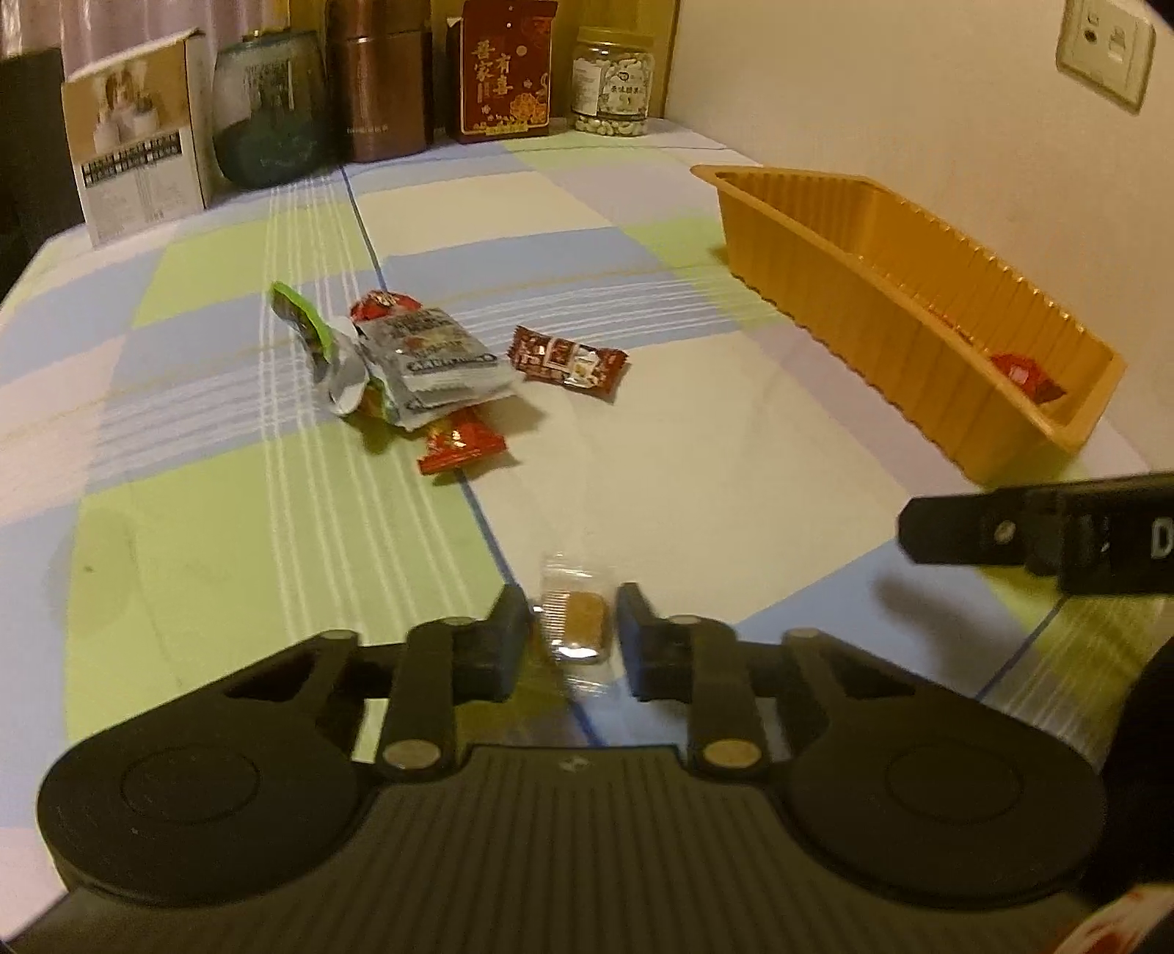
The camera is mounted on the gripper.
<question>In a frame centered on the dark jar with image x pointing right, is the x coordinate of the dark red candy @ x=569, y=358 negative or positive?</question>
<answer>positive</answer>
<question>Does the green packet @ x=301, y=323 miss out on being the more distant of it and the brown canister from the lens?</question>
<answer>yes</answer>
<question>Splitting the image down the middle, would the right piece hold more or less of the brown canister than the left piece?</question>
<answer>less</answer>
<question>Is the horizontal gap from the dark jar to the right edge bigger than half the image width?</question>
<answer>yes</answer>
